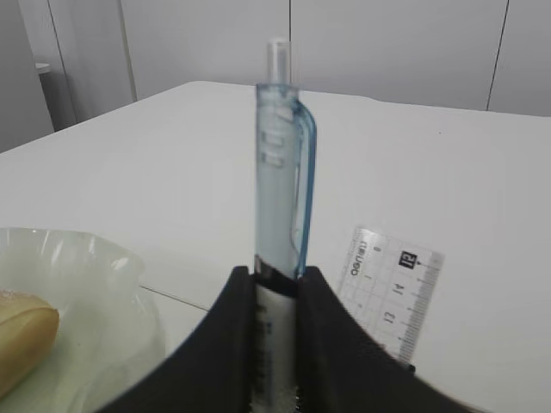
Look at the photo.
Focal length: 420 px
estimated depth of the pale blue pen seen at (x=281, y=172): 10.1 centimetres
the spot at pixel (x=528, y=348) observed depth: 28.1 centimetres
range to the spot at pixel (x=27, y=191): 51.8 centimetres
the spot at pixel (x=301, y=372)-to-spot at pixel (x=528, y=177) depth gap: 39.2 centimetres
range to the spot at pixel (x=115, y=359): 25.9 centimetres
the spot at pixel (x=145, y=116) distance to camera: 77.1 centimetres
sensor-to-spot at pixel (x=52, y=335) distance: 27.0 centimetres
